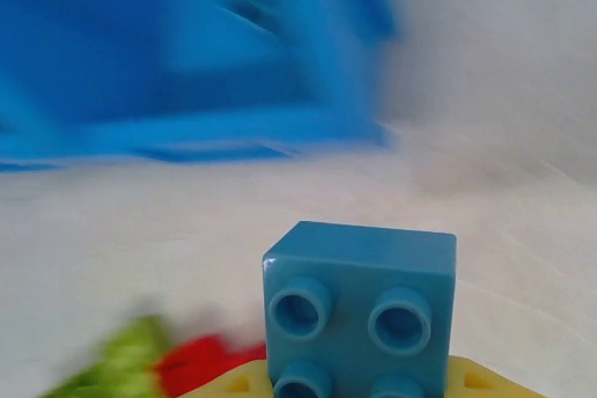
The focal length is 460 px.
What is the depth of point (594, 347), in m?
0.186
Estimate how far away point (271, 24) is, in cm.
21.4
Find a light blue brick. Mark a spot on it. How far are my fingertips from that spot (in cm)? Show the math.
Where the fingertips would meet: at (357, 389), depth ≈ 9.3 cm
Light blue brick: at (359, 296), depth ≈ 7.3 cm
Forward = object depth - fingertip depth = 7.3 - 9.3 = -2.0 cm
Right of the fingertips ≈ 0.0 cm
Down from the fingertips ≈ -2.2 cm
Total distance = √(forward² + right² + down²) = √((-2.0)² + 0.0² + (-2.2)²) = 3.0 cm
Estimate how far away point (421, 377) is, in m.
0.074
